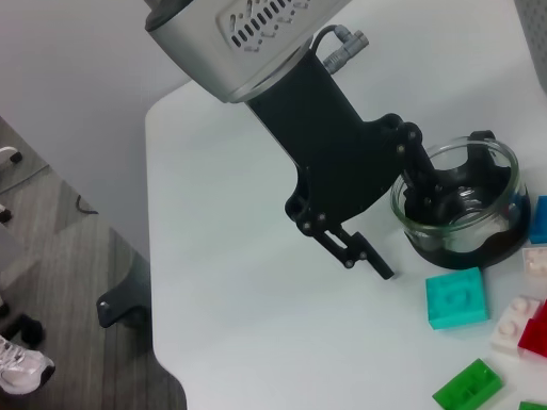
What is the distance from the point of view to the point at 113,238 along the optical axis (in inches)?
76.94

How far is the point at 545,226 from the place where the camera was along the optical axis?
1.197 feet

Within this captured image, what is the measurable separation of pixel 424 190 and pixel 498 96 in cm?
12.5

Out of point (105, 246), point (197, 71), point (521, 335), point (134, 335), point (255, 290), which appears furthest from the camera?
point (105, 246)

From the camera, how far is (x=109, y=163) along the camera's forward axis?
77.0 cm

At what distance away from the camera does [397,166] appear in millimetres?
353

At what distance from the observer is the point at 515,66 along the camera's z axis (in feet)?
1.587

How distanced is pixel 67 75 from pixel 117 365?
1036 mm

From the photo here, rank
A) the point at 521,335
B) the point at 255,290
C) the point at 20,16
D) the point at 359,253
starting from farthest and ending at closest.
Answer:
the point at 20,16
the point at 255,290
the point at 359,253
the point at 521,335

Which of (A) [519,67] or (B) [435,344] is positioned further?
(A) [519,67]

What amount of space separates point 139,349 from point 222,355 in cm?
119.8

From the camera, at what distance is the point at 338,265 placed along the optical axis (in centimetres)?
43.8

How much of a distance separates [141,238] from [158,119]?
198 mm

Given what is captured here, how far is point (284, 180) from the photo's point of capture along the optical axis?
53.1cm

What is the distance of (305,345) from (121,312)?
1172mm

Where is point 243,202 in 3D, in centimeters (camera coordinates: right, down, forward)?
(-2.5, -0.2, 53.8)

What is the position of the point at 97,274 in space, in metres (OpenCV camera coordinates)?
(-0.500, 0.198, 1.866)

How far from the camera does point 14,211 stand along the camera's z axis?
2424 mm

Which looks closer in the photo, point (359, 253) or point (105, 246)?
point (359, 253)

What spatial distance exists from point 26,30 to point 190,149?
20.0 cm

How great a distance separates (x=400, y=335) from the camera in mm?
376

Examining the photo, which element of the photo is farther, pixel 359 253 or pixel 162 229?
pixel 162 229

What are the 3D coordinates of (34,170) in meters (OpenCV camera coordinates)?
(-0.922, -0.131, 2.568)
